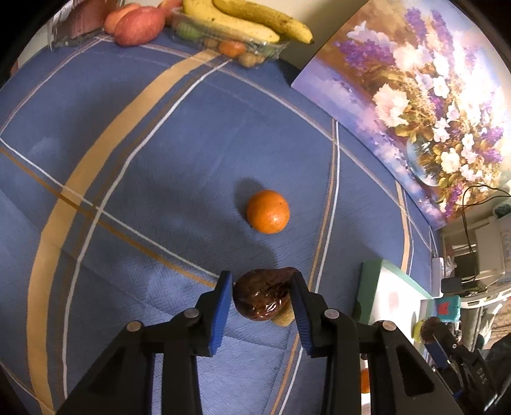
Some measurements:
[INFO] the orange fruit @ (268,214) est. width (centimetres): 3.4
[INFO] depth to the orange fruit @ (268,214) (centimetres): 14.5
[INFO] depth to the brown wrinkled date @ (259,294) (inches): 4.2
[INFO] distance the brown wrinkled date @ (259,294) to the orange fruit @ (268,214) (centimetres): 6.1
